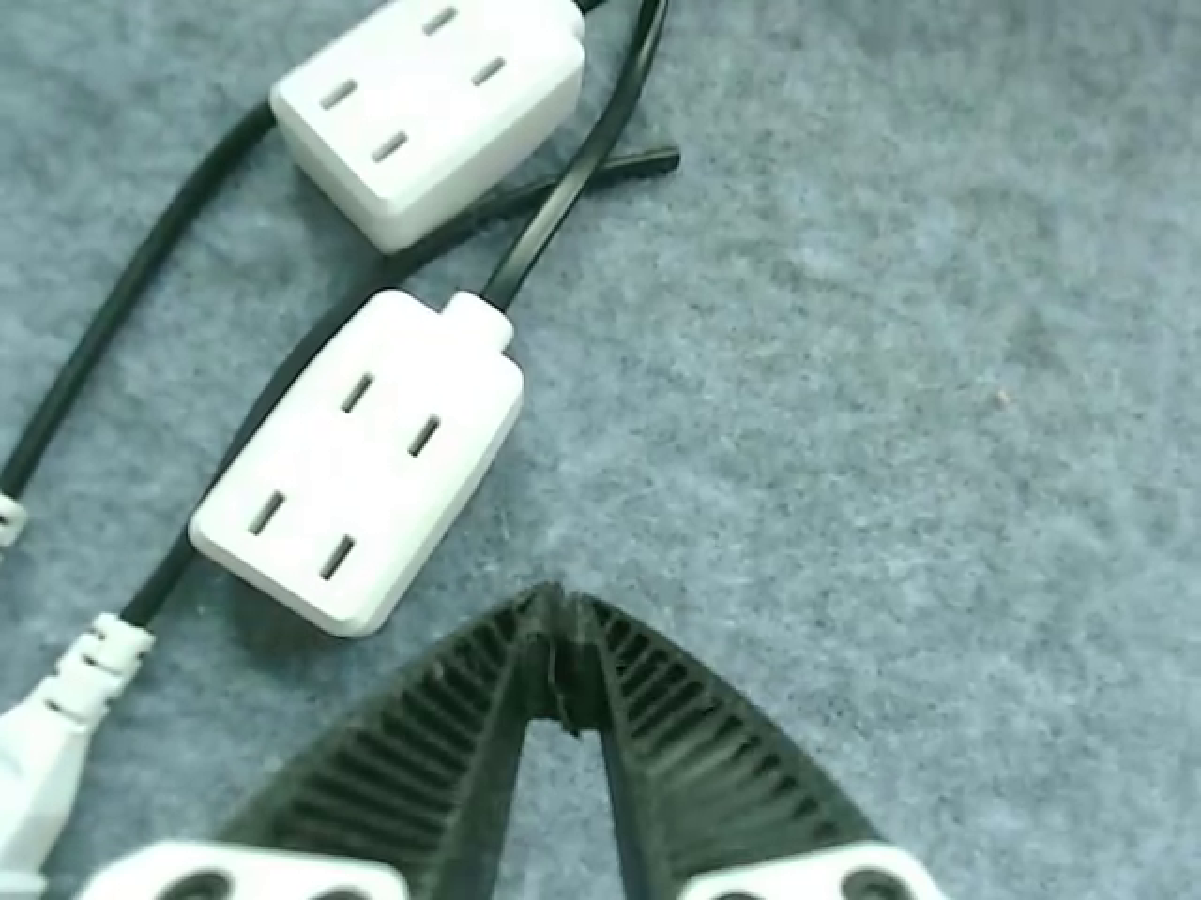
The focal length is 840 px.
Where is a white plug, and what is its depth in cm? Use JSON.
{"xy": [344, 492], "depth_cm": 12.3}
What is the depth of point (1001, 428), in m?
0.166
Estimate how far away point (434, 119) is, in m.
0.139
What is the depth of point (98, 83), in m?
0.150
